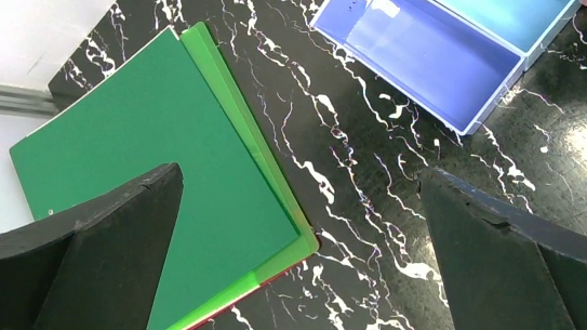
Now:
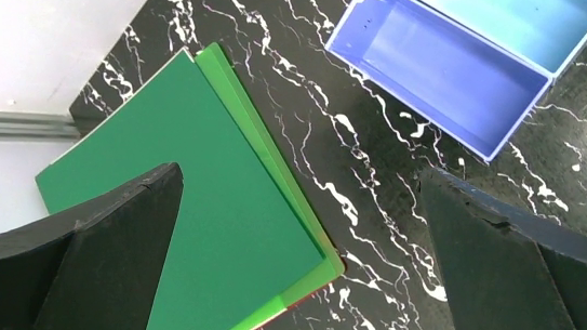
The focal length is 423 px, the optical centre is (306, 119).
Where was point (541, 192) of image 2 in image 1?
[510, 172]
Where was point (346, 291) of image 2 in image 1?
[319, 268]
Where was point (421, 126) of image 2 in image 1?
[399, 107]
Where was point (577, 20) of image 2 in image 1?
[549, 7]
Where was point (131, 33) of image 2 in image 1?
[117, 10]
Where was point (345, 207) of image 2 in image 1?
[322, 185]
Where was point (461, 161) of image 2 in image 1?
[436, 142]
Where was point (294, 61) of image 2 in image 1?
[279, 42]
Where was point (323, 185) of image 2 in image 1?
[302, 164]
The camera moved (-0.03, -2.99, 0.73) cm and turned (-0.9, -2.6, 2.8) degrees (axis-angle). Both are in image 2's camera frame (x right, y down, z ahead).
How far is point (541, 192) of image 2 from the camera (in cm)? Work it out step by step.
Match in image 1: (510, 172)
Lens distortion: small
Corrected for the turn = (510, 172) rotated by (0.9, 2.6, -2.8) degrees = (536, 156)
Shift in y = 156 - 192 = -36 px
Pixels from centre = 156 - 119 = 37 px
Depth = (focal length * move down - pixels from centre * move ahead) / shift = (423 * (-2.99) - 37 * 0.73) / (-36) = (-1264.77 - 27.01) / (-36) = -1291.78 / (-36) = 35.9 cm
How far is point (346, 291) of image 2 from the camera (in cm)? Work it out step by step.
Match in image 1: (319, 268)
Lens distortion: small
Corrected for the turn = (319, 268) rotated by (0.9, 2.6, -2.8) degrees = (345, 260)
Shift in y = 260 - 291 = -31 px
Pixels from centre = 260 - 119 = 141 px
Depth = (focal length * move down - pixels from centre * move ahead) / shift = (423 * (-2.99) - 141 * 0.73) / (-31) = (-1264.77 - 102.93) / (-31) = -1367.7 / (-31) = 44.1 cm
